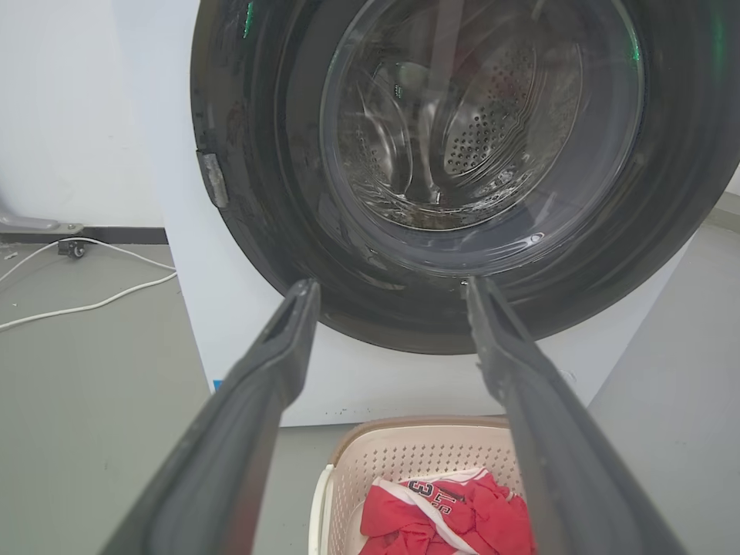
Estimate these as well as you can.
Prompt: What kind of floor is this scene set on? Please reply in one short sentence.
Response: It is a plain, smooth grey floor.

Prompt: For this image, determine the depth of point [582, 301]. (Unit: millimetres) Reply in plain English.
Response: 430 millimetres.

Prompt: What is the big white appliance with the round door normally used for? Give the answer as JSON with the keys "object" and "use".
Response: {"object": "washing machine", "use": "washing clothes"}

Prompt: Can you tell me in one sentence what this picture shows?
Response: Two grey gripper fingers reach toward a white front-loading washing machine with a dark round door, with a basket of red clothing on the floor below.

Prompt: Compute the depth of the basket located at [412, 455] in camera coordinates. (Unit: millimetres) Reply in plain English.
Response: Around 521 millimetres.

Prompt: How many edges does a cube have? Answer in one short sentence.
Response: A cube has twelve edges.

